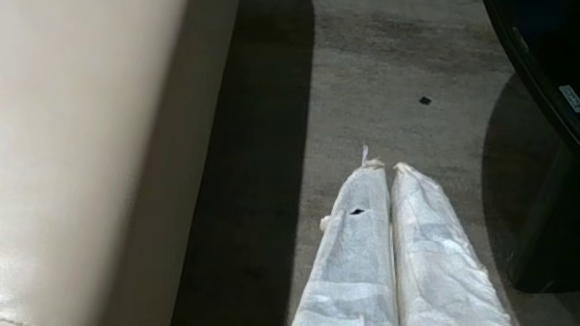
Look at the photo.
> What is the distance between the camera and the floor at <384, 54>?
1.104 meters
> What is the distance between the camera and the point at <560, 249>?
0.704 meters
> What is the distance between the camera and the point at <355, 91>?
1.040 meters
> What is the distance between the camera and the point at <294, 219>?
0.873 meters
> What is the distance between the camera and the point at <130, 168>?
0.389 meters
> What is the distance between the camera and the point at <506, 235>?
0.884 meters
